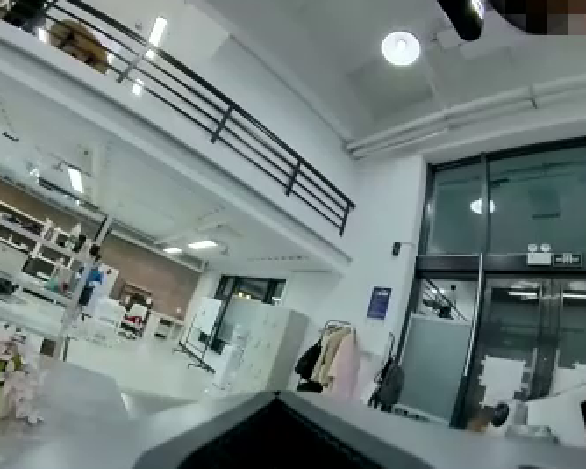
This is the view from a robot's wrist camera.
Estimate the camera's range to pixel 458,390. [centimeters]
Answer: Roughly 244.1cm from the viewpoint.
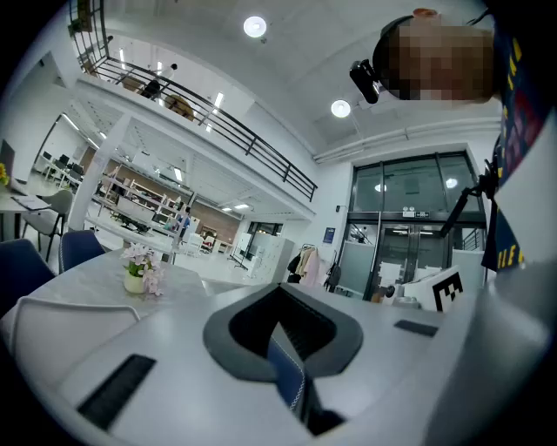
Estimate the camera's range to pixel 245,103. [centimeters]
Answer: Roughly 294.9cm from the viewpoint.
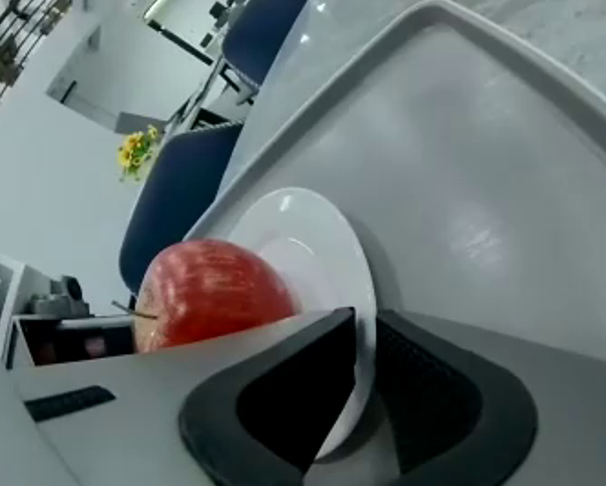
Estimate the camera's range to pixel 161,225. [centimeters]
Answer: Roughly 45.2cm from the viewpoint.
